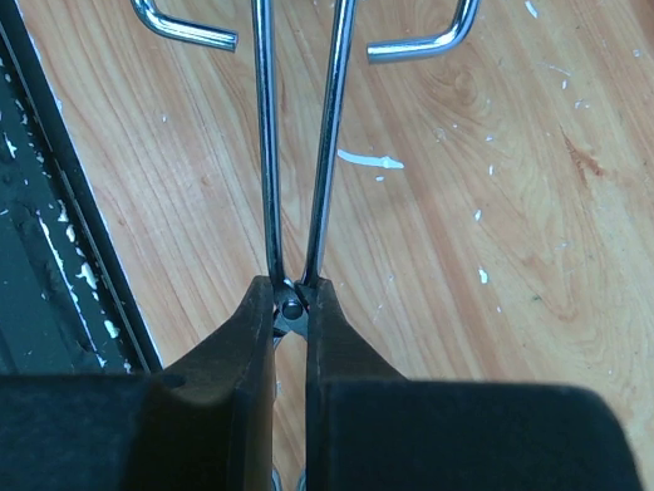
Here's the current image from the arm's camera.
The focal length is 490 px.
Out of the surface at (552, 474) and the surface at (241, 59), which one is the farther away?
surface at (241, 59)

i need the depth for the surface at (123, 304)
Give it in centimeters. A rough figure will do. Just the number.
20

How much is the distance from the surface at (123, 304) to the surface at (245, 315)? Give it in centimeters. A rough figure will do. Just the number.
11

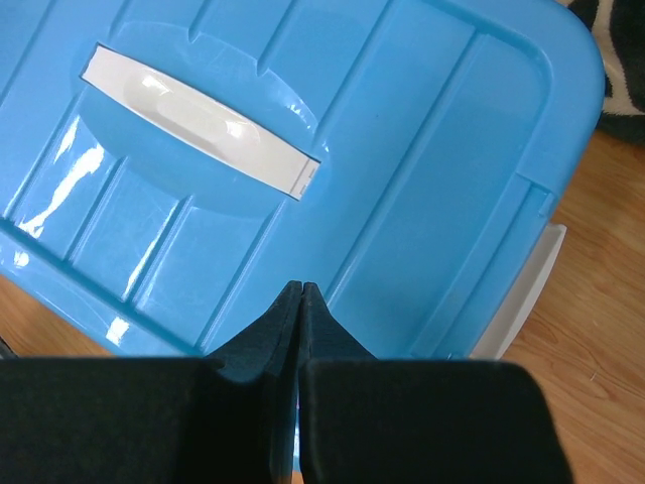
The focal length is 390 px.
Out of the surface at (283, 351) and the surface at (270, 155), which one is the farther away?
surface at (270, 155)

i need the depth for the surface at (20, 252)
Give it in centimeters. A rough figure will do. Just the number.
23

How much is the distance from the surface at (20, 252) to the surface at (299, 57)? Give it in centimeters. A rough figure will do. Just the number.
20

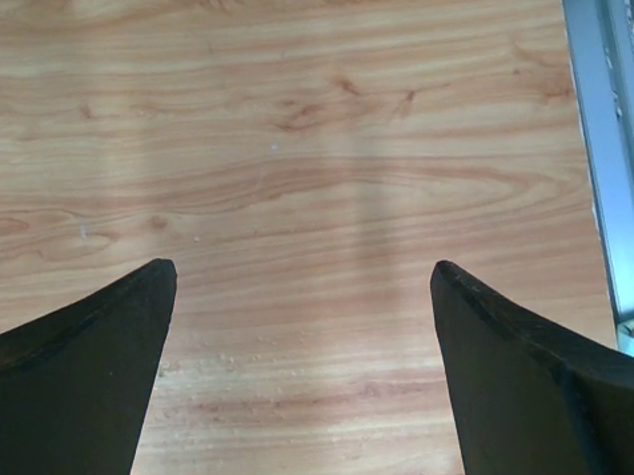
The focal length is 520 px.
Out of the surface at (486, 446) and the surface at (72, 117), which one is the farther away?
surface at (72, 117)

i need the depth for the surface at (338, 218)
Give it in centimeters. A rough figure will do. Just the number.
31

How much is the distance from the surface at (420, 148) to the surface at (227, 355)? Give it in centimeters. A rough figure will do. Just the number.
17

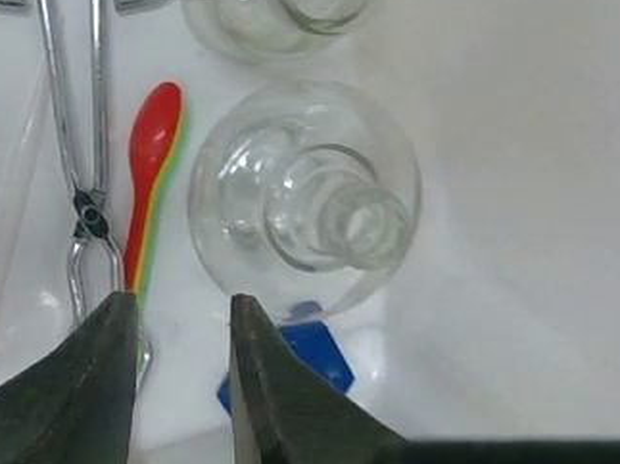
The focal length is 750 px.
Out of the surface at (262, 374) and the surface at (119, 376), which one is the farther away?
surface at (119, 376)

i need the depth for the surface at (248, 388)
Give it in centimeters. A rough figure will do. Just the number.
10

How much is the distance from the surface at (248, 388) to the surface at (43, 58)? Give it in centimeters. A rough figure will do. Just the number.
19

